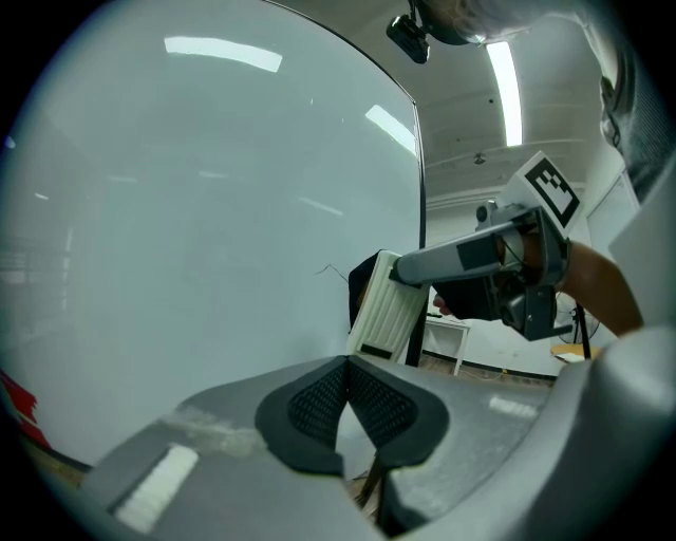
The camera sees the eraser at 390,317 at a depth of 13.3 cm.
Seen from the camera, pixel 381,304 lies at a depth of 13.2 cm.
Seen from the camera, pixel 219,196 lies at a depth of 11.1 cm.
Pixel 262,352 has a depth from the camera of 13.4 cm.
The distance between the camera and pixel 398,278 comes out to 12.7 cm.
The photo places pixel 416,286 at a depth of 12.9 cm.
